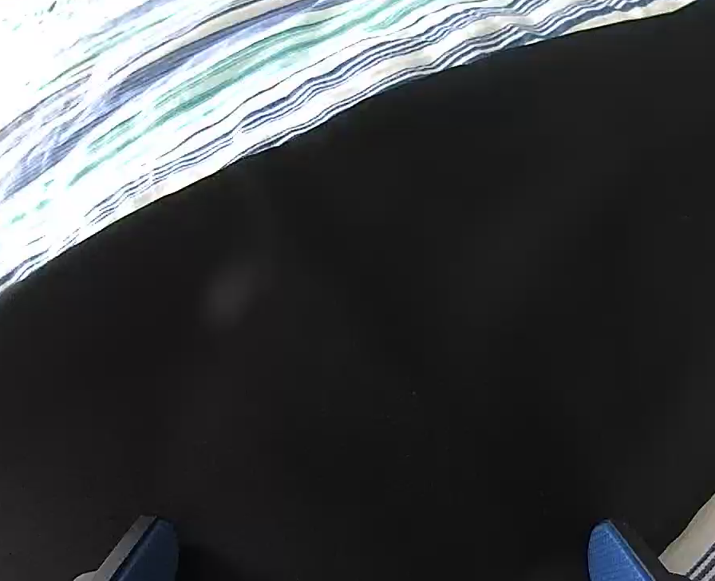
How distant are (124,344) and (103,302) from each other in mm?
18

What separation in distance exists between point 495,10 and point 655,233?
0.174 metres

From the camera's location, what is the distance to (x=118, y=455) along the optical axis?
0.375 feet

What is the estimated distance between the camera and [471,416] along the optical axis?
11.5 centimetres

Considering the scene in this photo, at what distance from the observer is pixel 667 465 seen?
104 mm

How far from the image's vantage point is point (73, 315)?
5.31 inches

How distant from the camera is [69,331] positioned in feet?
0.434

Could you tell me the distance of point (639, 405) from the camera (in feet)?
0.369

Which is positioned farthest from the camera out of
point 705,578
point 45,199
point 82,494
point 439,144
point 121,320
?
point 45,199

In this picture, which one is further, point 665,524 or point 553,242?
point 553,242

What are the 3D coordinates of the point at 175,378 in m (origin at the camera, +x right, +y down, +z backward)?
(-0.049, 0.022, -0.124)

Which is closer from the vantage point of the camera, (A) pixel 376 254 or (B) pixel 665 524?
(B) pixel 665 524

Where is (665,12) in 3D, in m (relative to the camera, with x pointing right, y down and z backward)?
(0.188, -0.190, -0.232)

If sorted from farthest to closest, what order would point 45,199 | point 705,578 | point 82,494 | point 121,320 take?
point 45,199 → point 121,320 → point 82,494 → point 705,578

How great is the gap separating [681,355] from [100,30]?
51.6 centimetres

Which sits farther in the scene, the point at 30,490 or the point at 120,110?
the point at 120,110

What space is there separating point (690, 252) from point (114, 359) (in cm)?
18.0

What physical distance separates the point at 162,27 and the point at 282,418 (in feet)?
1.180

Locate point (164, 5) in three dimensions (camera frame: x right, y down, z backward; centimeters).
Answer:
(-17.9, -27.6, -38.1)

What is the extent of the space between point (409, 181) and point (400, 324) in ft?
0.165

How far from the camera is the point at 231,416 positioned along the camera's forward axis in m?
0.119

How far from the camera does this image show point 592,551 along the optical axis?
93 millimetres

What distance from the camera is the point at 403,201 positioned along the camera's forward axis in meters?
0.148
